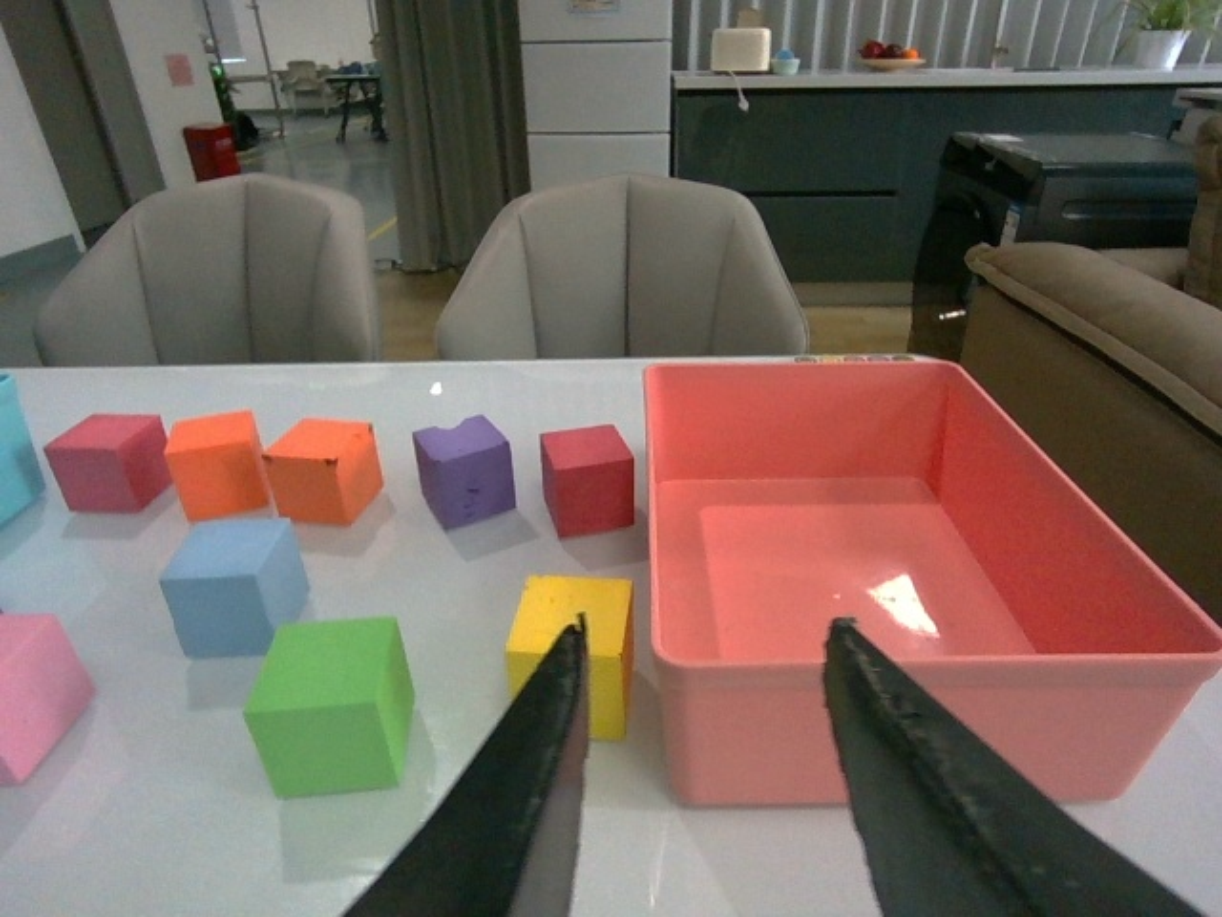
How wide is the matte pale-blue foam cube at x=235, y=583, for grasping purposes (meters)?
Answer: 0.090 meters
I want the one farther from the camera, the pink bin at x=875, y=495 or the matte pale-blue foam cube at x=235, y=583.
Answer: the pink bin
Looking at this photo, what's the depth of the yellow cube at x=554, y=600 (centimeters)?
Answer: 41.2 centimeters
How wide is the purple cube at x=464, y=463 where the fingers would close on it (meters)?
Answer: 0.075 meters
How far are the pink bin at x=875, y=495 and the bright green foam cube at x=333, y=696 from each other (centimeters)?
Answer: 43.5 centimeters
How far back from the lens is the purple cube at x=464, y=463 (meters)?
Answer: 0.559 meters
